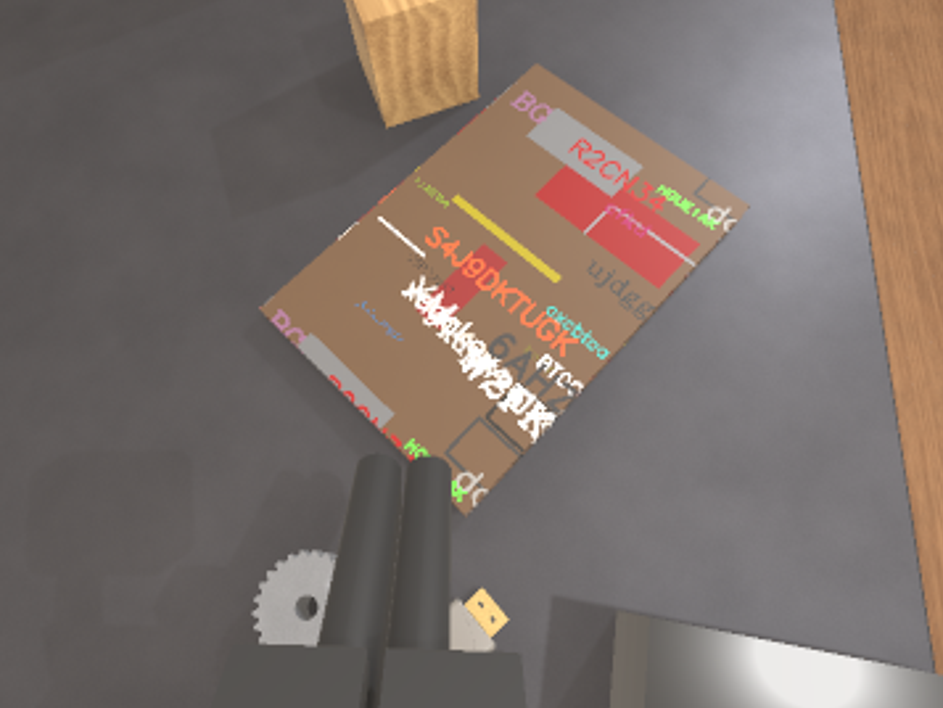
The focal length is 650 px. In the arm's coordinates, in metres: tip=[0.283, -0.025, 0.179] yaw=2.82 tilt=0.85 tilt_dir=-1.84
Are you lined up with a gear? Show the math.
Gear: pixel (291, 603)
Going straight down, the gripper lands at: (434, 521)
Offset right in the picture ≈ -0.048 m
Offset up in the picture ≈ -0.030 m
Picture right, in the arm's axes = (cos(yaw), sin(yaw)) = (cos(2.82), sin(2.82)) = (-0.949, 0.316)
Picture up, in the arm's axes = (-sin(yaw), cos(yaw)) = (-0.316, -0.949)
Move = offset right × picture right + offset up × picture up = -0.048 × (-0.949, 0.316) + (-0.030) × (-0.316, -0.949) = (0.055, 0.013) m
Goal = tip + move = (0.283, -0.025) + (0.055, 0.013) = (0.338, -0.012) m
Distance to move = √(0.055² + 0.013²) = 0.057 m
Lined up (within 0.02 m)? 0.057 ≥ 0.02, so no
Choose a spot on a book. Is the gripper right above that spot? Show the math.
Book: pixel (503, 278)
Going straight down, the gripper lands at: (434, 521)
Offset right in the picture ≈ 0.027 m
Offset up in the picture ≈ 0.099 m
Picture right, in the arm's axes = (cos(yaw), sin(yaw)) = (cos(2.82), sin(2.82)) = (-0.949, 0.316)
Picture up, in the arm's axes = (-sin(yaw), cos(yaw)) = (-0.316, -0.949)
Move = offset right × picture right + offset up × picture up = 0.027 × (-0.949, 0.316) + 0.099 × (-0.316, -0.949) = (-0.057, -0.085) m
Goal = tip + move = (0.283, -0.025) + (-0.057, -0.085) = (0.226, -0.110) m
Distance to move = √((-0.057)² + (-0.085)²) = 0.102 m
Lined up (within 0.02 m)? 0.102 ≥ 0.02, so no
